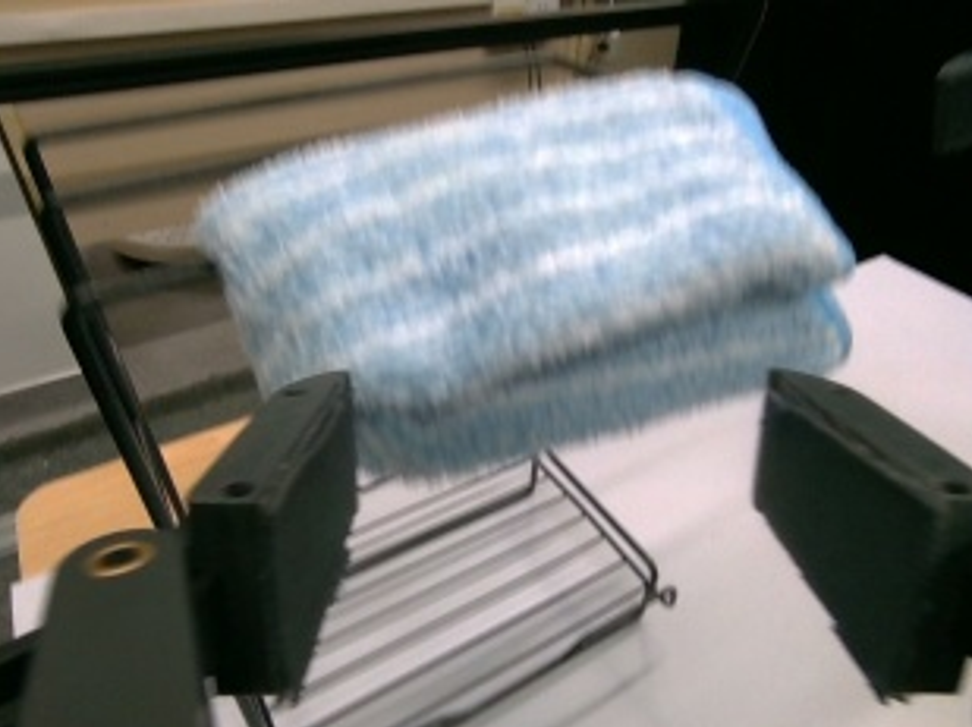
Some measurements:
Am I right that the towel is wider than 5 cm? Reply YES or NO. YES
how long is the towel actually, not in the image 13.0 cm
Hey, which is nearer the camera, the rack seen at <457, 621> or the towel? the towel
